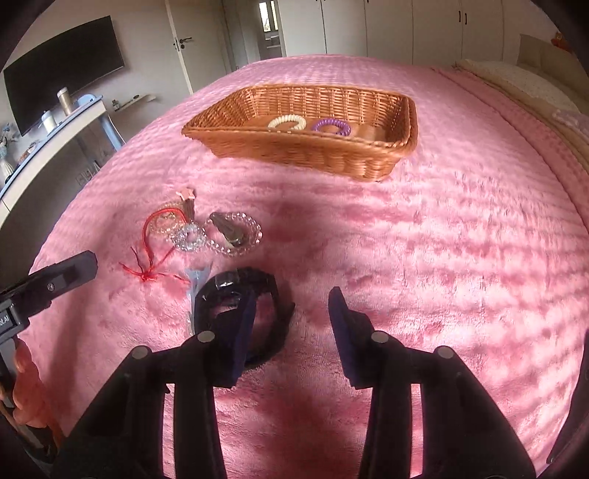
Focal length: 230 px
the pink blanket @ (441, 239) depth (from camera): 17.3 centimetres
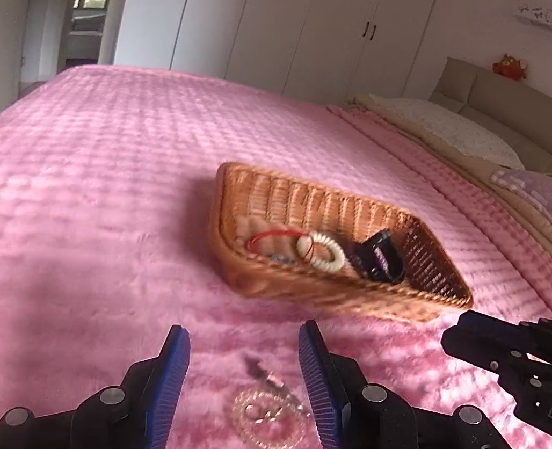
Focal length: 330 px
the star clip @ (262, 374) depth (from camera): 22.7 centimetres
